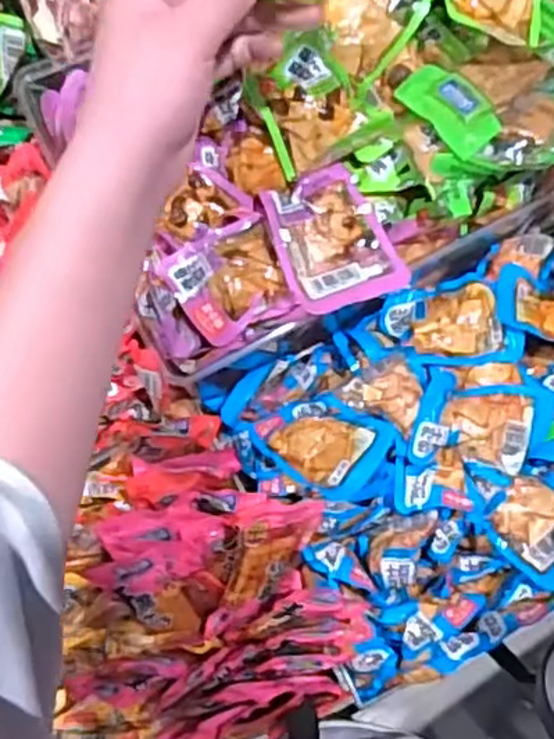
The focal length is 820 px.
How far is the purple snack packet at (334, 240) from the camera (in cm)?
52.5
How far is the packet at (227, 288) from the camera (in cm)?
53.1
